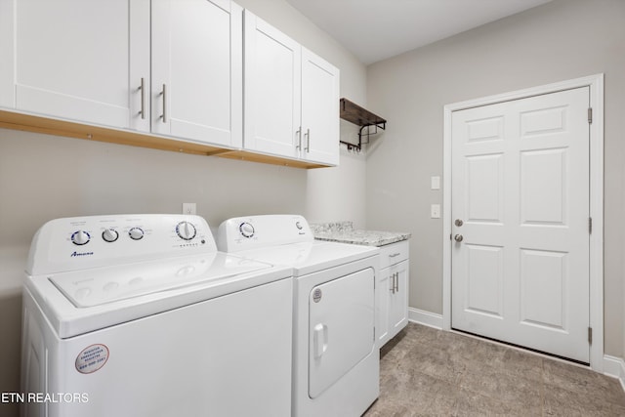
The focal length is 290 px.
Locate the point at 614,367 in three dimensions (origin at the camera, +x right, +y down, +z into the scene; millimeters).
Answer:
(2029, 1069, 1934)

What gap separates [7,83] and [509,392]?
2.75 metres

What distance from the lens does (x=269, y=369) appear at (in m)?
1.04

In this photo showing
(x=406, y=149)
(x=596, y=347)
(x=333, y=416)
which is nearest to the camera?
(x=333, y=416)

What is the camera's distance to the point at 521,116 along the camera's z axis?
229 centimetres

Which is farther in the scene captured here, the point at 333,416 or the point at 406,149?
the point at 406,149

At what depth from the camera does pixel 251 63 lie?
150cm

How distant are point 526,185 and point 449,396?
166 centimetres

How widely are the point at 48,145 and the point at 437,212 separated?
8.94 feet

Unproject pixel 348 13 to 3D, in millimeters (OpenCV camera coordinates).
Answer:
(288, -1576, 2324)

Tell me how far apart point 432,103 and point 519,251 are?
1504 mm

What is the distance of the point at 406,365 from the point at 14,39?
256cm

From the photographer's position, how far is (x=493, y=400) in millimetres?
1692

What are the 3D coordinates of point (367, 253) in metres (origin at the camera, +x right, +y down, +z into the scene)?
(0.30, 0.24, 1.55)

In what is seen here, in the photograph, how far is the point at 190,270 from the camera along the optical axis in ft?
3.43

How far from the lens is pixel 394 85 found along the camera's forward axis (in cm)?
298

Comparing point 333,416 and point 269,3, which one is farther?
point 269,3

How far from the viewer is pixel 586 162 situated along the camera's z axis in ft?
6.70

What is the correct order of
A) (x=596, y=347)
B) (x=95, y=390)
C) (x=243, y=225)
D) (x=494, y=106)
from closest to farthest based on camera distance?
(x=95, y=390), (x=243, y=225), (x=596, y=347), (x=494, y=106)

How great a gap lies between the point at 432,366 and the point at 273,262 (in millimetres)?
1576

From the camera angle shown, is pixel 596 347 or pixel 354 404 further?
pixel 596 347

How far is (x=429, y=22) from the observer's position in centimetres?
242

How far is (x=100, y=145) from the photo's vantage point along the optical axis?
1305mm
